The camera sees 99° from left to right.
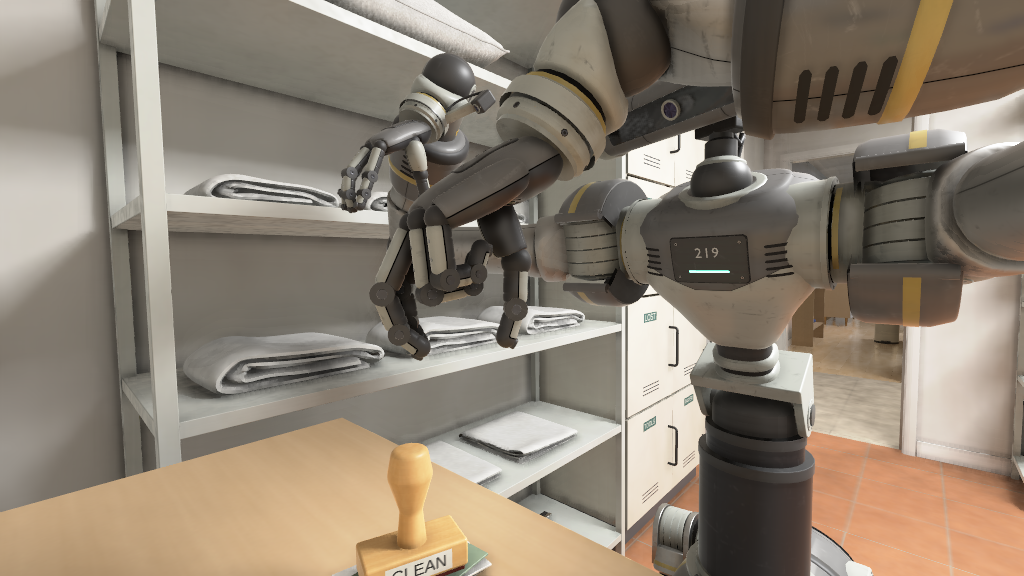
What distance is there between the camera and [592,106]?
0.231m

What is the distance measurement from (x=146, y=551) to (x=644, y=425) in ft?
5.332

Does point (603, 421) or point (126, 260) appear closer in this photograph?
point (126, 260)

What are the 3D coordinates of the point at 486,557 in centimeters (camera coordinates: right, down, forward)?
(-1.7, 18.2, 29.6)

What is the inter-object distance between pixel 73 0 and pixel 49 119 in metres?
0.234

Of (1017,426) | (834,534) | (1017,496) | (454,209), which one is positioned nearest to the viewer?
(454,209)

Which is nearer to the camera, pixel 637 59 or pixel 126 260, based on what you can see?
pixel 637 59

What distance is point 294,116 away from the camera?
1126 mm

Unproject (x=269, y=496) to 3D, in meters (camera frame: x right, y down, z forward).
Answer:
(-0.209, 0.180, 0.379)

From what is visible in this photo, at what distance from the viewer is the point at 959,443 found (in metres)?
2.308

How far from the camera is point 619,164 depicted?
4.936 ft

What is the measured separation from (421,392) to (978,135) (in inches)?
116.81

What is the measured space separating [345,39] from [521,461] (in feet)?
3.670

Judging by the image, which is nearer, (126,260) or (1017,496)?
(126,260)

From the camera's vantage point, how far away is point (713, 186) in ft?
1.731

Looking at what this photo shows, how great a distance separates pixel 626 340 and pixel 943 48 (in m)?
1.471

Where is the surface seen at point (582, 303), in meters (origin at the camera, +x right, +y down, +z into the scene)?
(0.274, 0.060, 1.703)

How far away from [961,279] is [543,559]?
419 millimetres

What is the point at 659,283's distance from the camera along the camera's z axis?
593 mm

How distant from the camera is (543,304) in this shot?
1835mm

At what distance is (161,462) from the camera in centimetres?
60.3

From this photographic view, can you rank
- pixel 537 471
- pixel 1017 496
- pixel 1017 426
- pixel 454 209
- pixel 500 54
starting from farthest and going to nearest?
1. pixel 1017 426
2. pixel 1017 496
3. pixel 537 471
4. pixel 500 54
5. pixel 454 209

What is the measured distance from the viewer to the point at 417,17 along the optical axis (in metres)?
0.894
